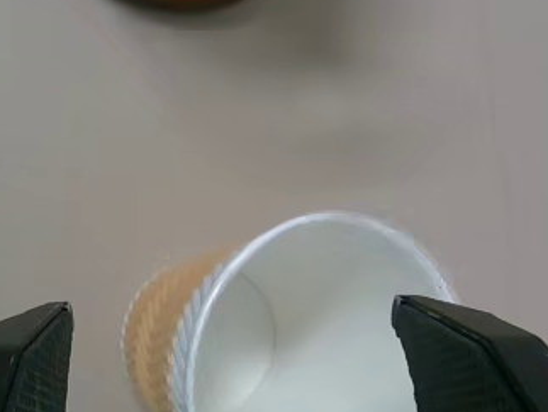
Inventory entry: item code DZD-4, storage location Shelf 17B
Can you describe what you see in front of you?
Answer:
A cup with a tan patterned outside and a white inside is at the bottom of the view, between my two dark gripper fingers. It is on a plain, pale greyish surface. Part of a dark brown object shows at the top edge, but too little of it is in view to say what it is.
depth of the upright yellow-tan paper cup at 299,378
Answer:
It's 8 inches away.
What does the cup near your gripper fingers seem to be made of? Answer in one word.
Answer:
Paper
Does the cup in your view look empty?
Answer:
Yes, the part of its inside that I can see looks empty.
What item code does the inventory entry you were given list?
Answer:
The item code listed is DZD-4.
